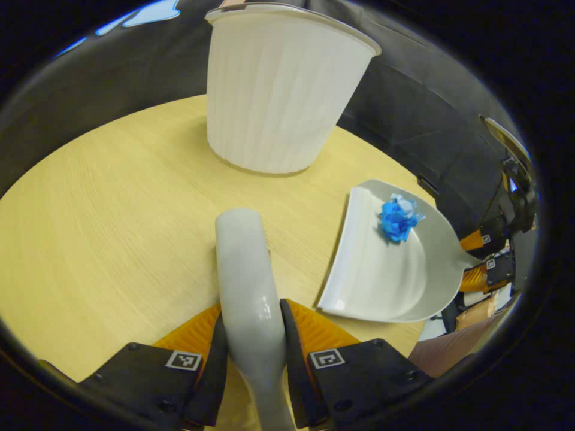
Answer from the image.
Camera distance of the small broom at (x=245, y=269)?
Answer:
Around 114 mm
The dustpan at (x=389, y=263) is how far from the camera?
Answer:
Around 216 mm
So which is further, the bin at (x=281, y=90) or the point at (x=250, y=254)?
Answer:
The bin at (x=281, y=90)
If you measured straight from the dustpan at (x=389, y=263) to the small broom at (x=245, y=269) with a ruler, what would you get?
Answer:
Around 192 mm
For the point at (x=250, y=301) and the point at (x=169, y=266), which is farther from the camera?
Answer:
The point at (x=169, y=266)
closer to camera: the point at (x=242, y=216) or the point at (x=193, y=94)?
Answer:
The point at (x=242, y=216)
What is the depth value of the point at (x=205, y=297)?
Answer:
Around 136 mm
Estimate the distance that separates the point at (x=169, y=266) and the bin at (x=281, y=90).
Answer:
Around 217 mm
